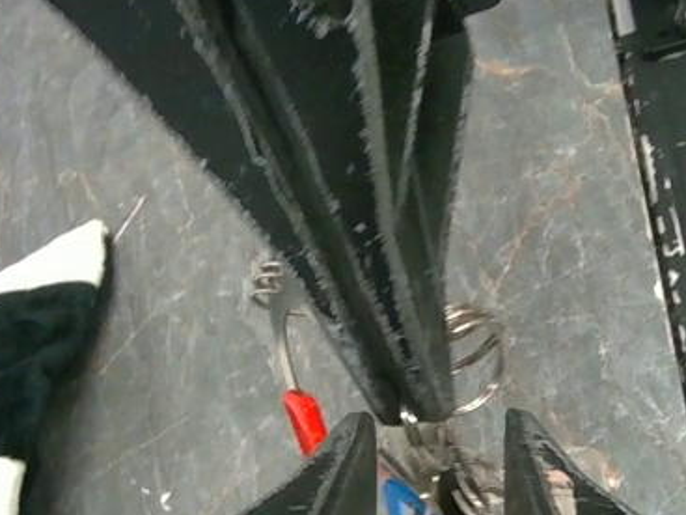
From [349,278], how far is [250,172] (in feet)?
0.076

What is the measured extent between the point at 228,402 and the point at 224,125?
43.3 centimetres

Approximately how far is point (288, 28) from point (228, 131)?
0.060 ft

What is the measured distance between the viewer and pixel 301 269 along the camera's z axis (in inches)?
5.22

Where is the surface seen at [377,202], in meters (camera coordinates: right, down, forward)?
(0.006, -0.008, 0.124)

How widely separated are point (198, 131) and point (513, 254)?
380 mm

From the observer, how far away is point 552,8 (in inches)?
21.50

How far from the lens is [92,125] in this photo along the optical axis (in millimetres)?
723

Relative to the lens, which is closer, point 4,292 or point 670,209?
point 670,209

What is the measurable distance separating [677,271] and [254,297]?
10.91 inches

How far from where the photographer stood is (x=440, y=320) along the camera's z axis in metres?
0.152

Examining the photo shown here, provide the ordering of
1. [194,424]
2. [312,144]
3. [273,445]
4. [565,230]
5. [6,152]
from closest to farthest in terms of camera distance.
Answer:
[312,144] → [565,230] → [273,445] → [194,424] → [6,152]

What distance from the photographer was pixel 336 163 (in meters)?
0.122

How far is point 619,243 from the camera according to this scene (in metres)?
0.452

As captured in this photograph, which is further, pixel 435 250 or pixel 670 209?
pixel 670 209

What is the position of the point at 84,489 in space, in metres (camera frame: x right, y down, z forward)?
(-0.174, 0.159, 0.562)

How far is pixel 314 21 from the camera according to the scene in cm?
11.2

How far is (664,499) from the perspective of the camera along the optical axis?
1.255 feet

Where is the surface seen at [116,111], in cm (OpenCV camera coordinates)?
(-18.6, -12.1, 71.6)

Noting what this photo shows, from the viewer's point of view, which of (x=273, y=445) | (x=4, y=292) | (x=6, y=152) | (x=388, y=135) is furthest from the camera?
(x=6, y=152)

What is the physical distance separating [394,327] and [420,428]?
0.98 inches

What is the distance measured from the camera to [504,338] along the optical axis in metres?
0.461

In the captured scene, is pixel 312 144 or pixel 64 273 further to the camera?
pixel 64 273
